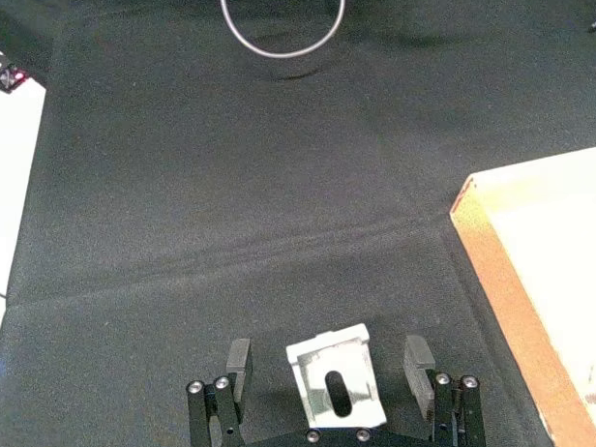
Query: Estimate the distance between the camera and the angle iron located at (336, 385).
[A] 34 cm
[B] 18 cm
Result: [B]
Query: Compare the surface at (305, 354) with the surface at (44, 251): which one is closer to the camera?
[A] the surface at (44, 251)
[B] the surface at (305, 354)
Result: [B]
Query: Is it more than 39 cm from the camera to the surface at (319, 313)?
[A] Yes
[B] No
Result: [B]
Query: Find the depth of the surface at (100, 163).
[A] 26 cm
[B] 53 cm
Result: [A]
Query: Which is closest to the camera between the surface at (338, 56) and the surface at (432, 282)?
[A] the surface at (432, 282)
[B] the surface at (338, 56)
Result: [A]
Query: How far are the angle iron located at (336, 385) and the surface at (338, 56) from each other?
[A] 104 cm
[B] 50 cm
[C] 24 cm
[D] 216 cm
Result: [C]
